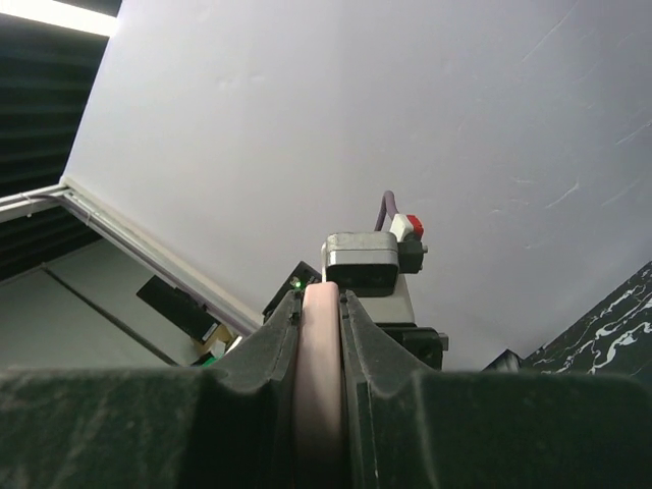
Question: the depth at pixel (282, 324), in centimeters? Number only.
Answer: 10.8

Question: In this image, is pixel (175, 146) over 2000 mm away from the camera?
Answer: no

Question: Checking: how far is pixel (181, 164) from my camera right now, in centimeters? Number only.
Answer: 79.8

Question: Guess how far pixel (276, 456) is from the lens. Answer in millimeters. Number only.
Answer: 63

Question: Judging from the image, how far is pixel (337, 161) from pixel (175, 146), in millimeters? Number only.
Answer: 331

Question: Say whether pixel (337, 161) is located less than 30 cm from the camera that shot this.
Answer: no

